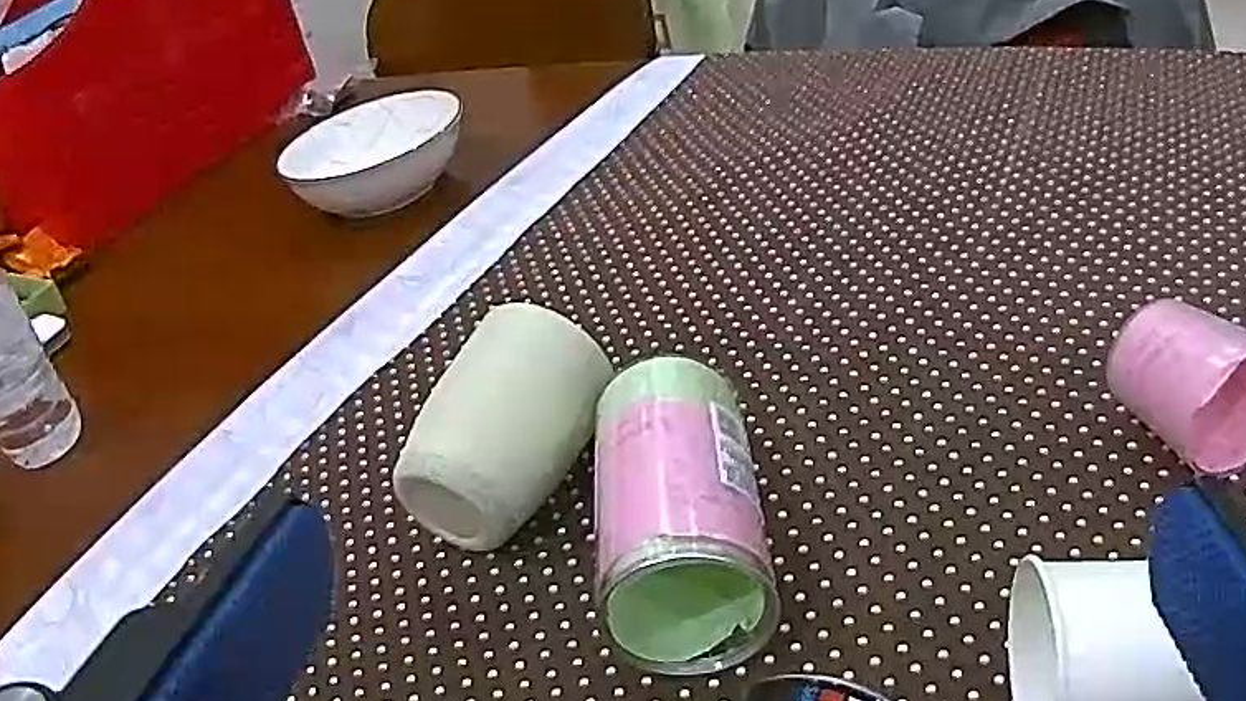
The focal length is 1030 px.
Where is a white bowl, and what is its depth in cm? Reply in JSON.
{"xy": [319, 161], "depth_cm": 83.7}
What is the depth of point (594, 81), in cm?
99.5
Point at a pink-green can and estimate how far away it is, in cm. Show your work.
Location: (686, 571)
Endpoints: (597, 530), (760, 501)
Apparent span = √((760 - 597)² + (530 - 501)²) = 166 px
Physical span ≈ 6.3 cm
Depth = focal length · physical span / apparent span = 1030 · 6.3 / 166 = 39.1 cm
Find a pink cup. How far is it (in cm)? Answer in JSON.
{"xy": [1218, 391], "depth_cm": 38.7}
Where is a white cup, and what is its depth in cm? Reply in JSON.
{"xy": [1099, 675], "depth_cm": 27.5}
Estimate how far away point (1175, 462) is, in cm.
41.8
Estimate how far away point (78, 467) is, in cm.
55.5
